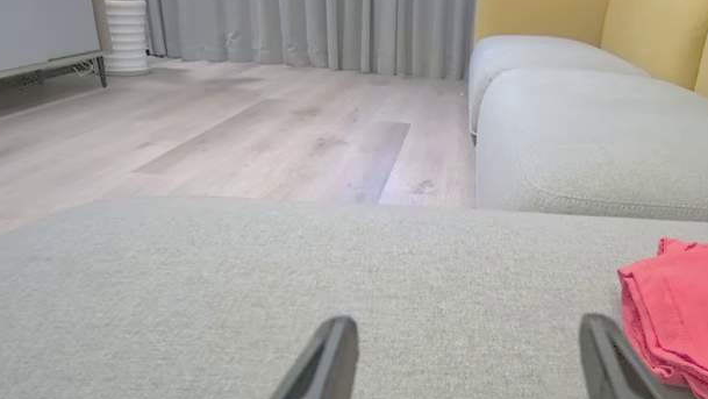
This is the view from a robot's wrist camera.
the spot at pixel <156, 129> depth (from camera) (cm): 227
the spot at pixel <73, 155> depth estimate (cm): 193
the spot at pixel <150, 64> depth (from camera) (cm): 366
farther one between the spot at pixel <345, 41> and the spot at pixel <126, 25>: spot at pixel <345, 41>
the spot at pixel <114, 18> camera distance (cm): 315
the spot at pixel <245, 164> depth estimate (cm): 188
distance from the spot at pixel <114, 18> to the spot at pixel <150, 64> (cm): 52
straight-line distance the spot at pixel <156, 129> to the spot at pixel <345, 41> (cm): 180
